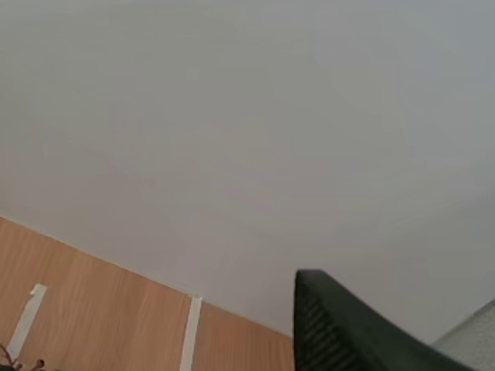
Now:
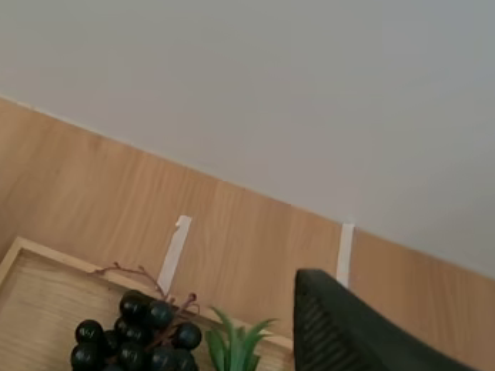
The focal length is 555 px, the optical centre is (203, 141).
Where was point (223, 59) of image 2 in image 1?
[89, 135]
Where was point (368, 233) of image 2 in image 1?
[215, 306]
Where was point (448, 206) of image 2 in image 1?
[284, 281]
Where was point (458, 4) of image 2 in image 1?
[288, 107]
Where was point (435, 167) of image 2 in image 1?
[273, 245]
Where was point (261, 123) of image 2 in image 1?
[121, 197]
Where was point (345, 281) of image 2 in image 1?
[191, 351]
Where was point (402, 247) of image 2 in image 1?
[245, 320]
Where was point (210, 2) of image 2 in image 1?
[80, 83]
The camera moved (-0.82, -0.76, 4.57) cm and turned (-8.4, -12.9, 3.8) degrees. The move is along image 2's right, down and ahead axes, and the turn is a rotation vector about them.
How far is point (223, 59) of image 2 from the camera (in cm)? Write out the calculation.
Same point in image 1: (89, 135)
Lens distortion: small
Without the rotation = (89, 135) rotated by (8.4, 12.9, -3.8) degrees = (212, 57)
Shift in x = 212 − 223 = -11 px
Pixels from centre = 212 − 203 = 9 px
Depth = (focal length × move right − pixels from centre × move ahead) ÷ shift = (555 × (-0.82) − 9 × 4.57) ÷ (-11) = (-455.1 − 41.13) ÷ (-11) = -496.23 ÷ (-11) = 45.1 cm
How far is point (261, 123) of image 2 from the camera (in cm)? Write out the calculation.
Same point in image 1: (121, 197)
Lens distortion: small
Without the rotation = (121, 197) rotated by (8.4, 12.9, -3.8) degrees = (248, 116)
Shift in x = 248 − 261 = -13 px
Pixels from centre = 248 − 203 = 45 px
Depth = (focal length × move right − pixels from centre × move ahead) ÷ shift = (555 × (-0.82) − 45 × 4.57) ÷ (-13) = (-455.1 − 205.65) ÷ (-13) = -660.75 ÷ (-13) = 50.8 cm
